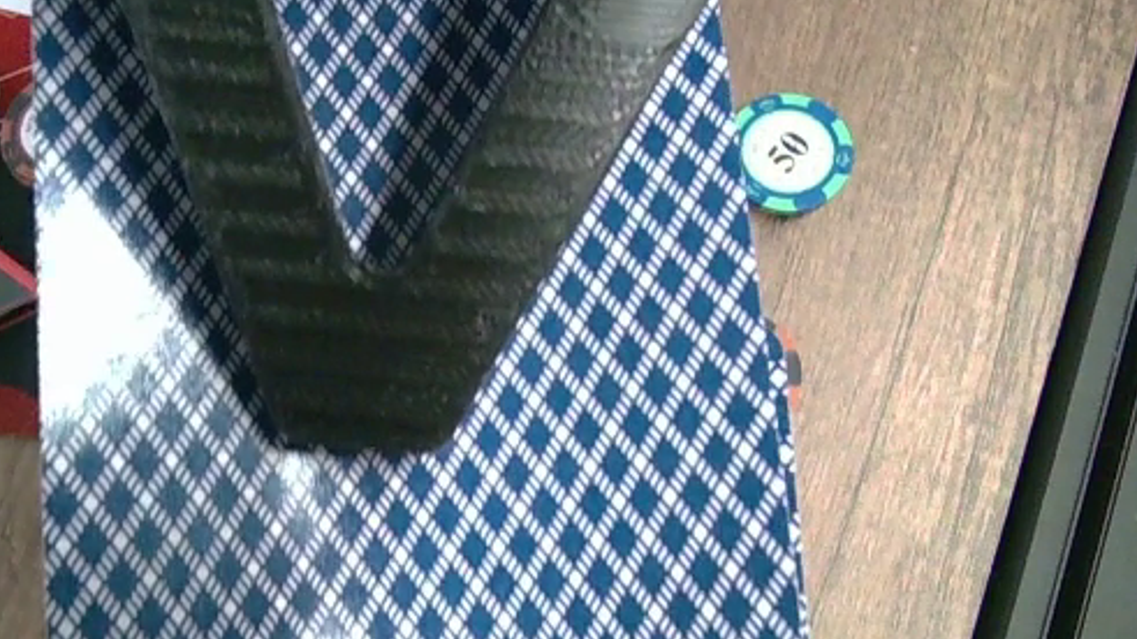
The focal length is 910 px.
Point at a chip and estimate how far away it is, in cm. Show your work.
Pixel: (793, 135)
Edge pixels: (790, 94), (804, 212)
Apparent size = √((804 - 790)² + (212 - 94)²) = 119 px
True size ≈ 3.9 cm
Distance from the camera = focal length × true size / apparent size = 910 × 3.9 / 119 = 29.8 cm
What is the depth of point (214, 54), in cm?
6.5
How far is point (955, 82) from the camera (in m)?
0.289
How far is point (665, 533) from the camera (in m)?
0.072
